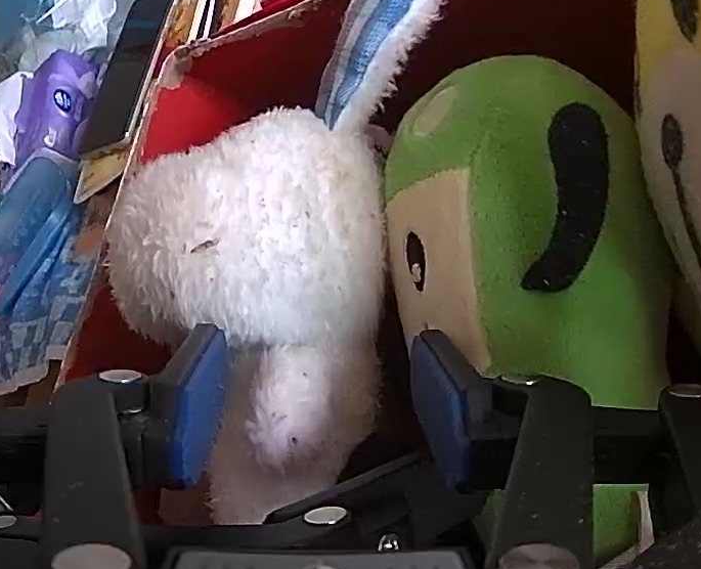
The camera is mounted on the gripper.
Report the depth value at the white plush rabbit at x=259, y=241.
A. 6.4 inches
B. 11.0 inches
A.
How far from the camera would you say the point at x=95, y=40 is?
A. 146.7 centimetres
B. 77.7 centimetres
B.
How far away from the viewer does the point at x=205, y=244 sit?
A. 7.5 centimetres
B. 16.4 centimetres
B.
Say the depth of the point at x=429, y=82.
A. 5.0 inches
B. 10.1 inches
B.
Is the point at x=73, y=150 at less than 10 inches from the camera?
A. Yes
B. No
B.
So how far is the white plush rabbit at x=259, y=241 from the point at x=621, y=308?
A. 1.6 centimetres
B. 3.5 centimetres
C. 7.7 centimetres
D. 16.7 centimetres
C.
